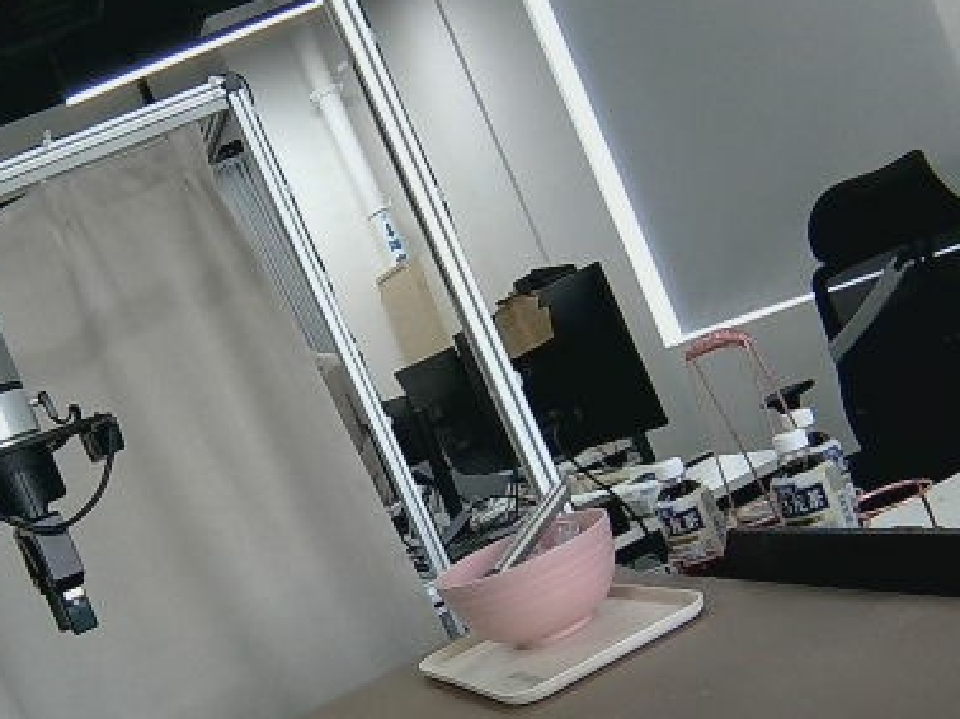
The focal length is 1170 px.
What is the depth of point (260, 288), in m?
2.01
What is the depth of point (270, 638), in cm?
197.7
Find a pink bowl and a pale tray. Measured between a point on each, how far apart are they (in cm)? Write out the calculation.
Pink bowl: pixel (542, 600), depth ≈ 117.2 cm
Pale tray: pixel (638, 613), depth ≈ 116.8 cm
Difference across the image ≈ 9.6 cm
Depth difference = 117.2 - 116.8 = 0.4 cm
Straight-line distance = √(difference across the image² + depth difference²) = √(9.6² + 0.4²) = 9.6 cm
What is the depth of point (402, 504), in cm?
206.7
